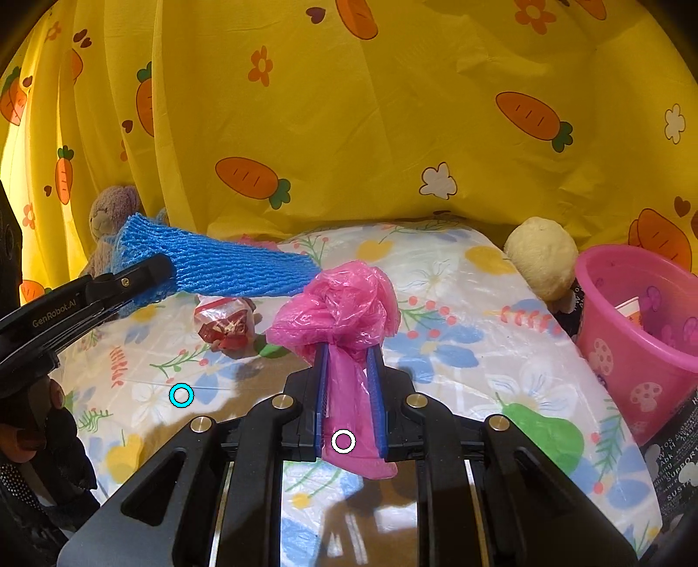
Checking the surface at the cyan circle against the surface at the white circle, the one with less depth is the surface at the white circle.
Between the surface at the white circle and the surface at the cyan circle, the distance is 10 inches.
